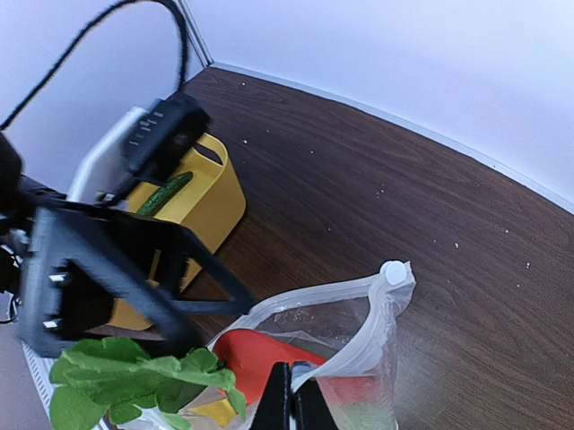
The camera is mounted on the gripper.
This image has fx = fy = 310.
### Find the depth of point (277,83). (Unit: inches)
25.7in

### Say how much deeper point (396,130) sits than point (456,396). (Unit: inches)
8.9in

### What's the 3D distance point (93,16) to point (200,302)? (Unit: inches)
30.1in

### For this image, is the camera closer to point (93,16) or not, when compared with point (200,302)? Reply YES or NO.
NO

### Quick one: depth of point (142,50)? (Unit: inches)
26.9in

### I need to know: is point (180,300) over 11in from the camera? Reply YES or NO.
NO

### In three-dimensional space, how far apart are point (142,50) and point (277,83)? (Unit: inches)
16.0in

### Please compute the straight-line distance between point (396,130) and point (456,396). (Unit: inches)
16.7in

